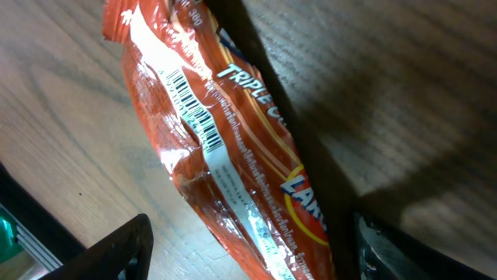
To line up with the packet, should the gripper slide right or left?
left
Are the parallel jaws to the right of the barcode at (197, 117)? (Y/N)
Y
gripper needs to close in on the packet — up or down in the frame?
up
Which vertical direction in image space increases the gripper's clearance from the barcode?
down
